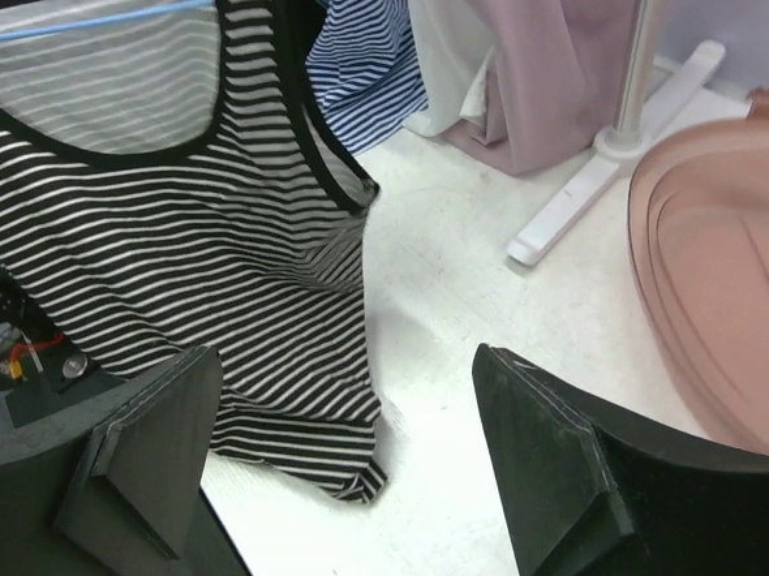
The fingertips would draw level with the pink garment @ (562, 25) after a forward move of 36 centimetres.
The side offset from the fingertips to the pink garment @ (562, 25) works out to 18 centimetres to the right.
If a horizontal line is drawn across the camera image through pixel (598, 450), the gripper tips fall above it.
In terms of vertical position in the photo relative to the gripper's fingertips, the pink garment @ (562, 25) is further up.
